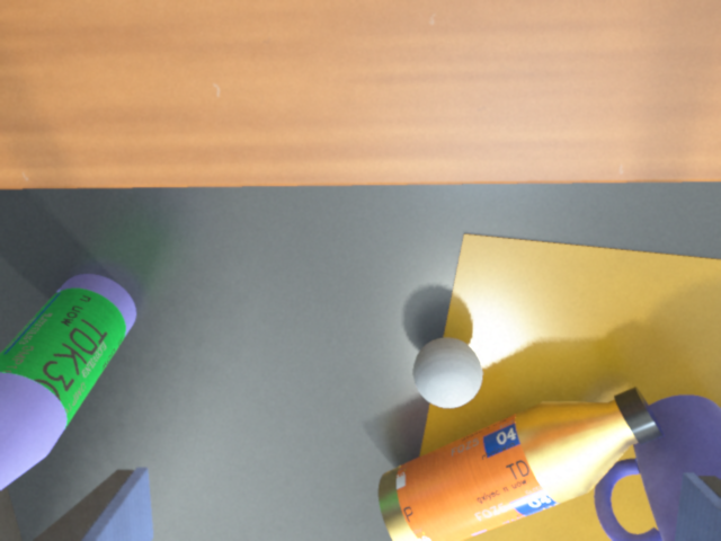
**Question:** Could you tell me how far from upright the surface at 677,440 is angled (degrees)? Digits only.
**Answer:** 6

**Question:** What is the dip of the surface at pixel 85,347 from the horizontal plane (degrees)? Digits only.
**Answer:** 90

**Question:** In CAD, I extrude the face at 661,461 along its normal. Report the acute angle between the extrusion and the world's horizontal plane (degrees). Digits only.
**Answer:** 5

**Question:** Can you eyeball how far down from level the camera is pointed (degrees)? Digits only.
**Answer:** 58

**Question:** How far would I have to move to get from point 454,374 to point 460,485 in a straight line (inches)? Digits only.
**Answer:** 3

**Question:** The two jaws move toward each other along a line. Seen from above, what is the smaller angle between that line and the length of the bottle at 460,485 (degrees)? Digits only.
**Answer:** 37

